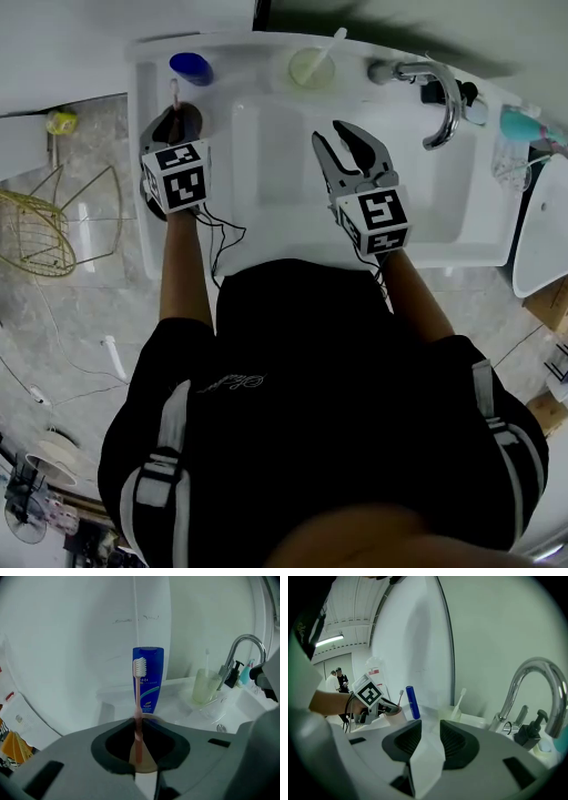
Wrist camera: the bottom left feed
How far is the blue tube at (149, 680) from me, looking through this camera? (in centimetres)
Approx. 12.8 centimetres

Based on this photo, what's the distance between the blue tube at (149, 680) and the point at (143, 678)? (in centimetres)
Approx. 1.2 centimetres

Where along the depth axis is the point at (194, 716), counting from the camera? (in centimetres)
Approx. 21.0 centimetres

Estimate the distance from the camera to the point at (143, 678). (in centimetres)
Approx. 12.5 centimetres

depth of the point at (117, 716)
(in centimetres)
Approx. 21.8 centimetres

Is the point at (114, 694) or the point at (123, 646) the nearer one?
The point at (123, 646)

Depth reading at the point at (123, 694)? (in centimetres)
Approx. 23.7 centimetres

